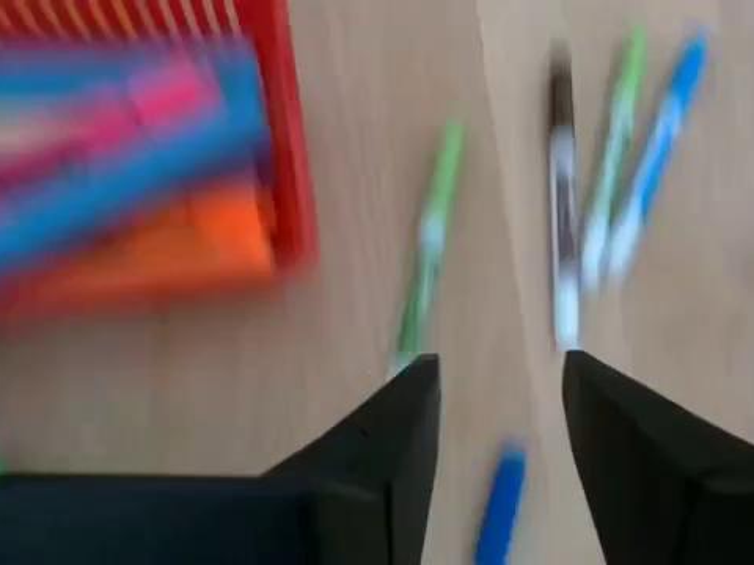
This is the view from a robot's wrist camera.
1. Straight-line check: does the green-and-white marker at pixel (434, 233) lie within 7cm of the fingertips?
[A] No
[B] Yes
A
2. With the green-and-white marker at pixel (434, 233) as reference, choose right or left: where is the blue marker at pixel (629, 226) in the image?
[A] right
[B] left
A
